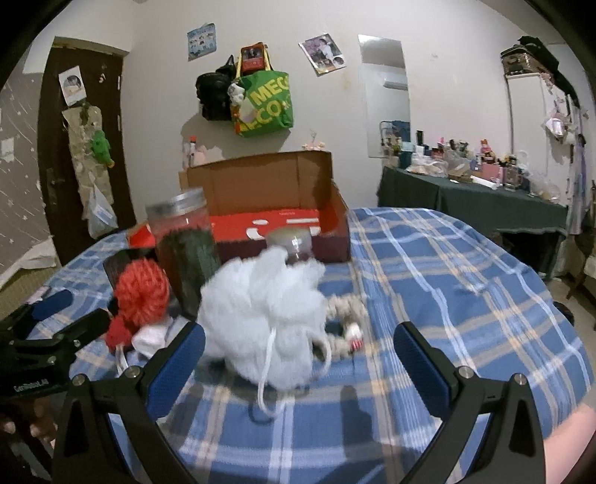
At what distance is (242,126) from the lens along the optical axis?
3.525 feet

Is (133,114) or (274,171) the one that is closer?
(274,171)

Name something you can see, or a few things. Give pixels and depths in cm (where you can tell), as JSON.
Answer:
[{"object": "cluttered dressing table", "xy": [480, 197], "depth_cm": 68.0}, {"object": "white pouf", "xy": [266, 317], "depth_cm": 13.0}, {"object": "open cardboard box", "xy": [275, 194], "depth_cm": 52.2}, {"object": "green tote bag", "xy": [266, 104], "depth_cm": 100.2}, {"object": "mirror", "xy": [387, 97]}, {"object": "dark door", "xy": [54, 137]}]

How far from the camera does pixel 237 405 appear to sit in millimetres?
132

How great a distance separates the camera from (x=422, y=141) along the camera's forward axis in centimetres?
117.6

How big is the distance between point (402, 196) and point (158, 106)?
1.67 m

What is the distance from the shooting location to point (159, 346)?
6.14 inches

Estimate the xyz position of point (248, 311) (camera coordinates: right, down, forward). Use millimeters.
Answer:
(-29, 31, 127)

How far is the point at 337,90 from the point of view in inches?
42.65

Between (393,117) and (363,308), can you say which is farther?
(393,117)

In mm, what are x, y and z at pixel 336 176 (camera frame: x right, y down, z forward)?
(236, -507, 1340)

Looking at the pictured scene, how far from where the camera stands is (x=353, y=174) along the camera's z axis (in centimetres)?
132.8

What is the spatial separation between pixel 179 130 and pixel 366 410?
5.457ft

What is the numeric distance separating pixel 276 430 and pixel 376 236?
33.2 centimetres

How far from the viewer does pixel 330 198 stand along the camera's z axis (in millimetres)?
501

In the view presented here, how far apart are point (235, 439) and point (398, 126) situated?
156.5cm

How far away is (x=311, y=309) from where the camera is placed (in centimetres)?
14.0

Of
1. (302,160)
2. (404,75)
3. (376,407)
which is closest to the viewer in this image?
(376,407)
